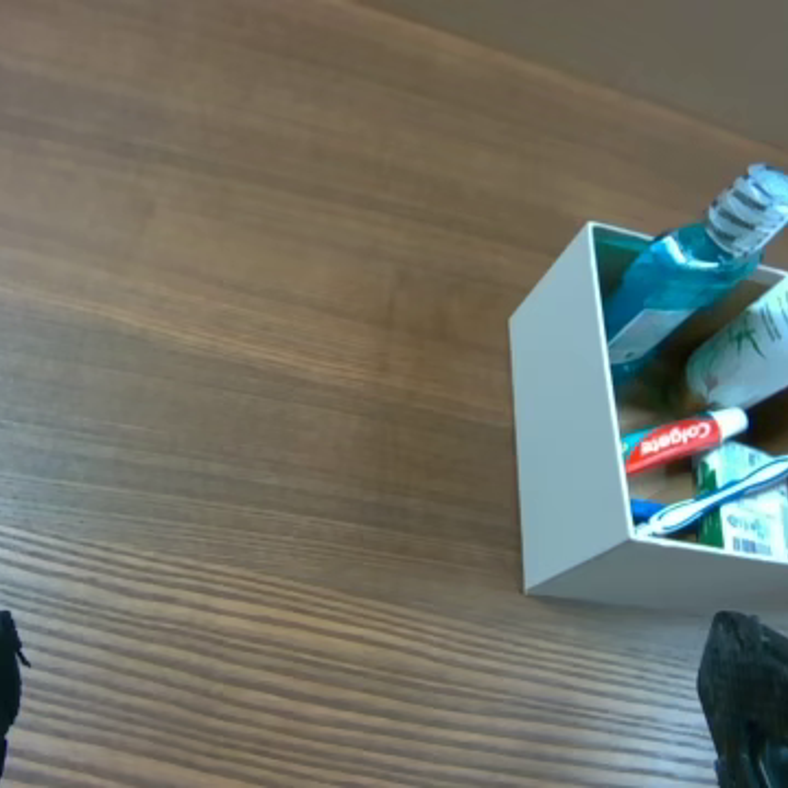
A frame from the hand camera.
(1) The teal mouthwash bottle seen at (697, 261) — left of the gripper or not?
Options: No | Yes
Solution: No
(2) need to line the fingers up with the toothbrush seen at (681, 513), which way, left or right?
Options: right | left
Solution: right
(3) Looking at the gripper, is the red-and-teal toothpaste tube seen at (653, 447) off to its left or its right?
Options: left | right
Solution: right
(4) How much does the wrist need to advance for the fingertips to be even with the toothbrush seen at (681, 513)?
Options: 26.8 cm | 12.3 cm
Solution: 26.8 cm
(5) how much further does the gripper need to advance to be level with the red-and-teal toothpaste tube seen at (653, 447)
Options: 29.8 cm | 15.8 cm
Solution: 29.8 cm
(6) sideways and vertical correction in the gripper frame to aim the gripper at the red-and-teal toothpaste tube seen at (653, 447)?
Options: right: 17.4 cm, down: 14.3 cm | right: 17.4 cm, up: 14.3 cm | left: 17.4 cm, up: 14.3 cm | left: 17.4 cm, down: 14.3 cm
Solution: right: 17.4 cm, down: 14.3 cm
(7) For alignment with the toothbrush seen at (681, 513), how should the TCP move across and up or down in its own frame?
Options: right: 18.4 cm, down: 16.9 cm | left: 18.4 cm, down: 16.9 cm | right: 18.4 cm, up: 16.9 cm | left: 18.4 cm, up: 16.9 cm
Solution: right: 18.4 cm, down: 16.9 cm
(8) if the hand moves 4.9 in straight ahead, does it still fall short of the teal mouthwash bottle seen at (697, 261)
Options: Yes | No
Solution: Yes
